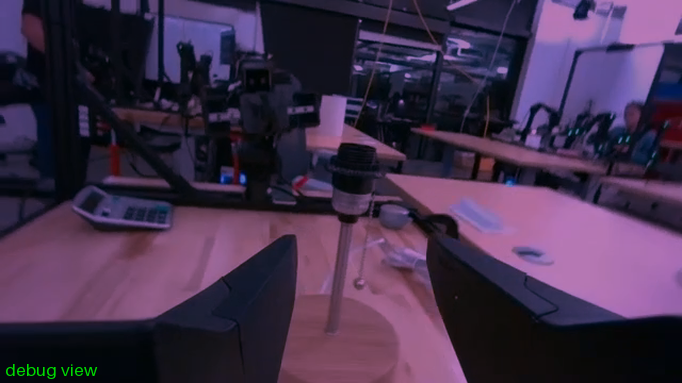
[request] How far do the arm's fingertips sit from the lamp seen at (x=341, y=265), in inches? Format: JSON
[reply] {"result_in": 9.0}
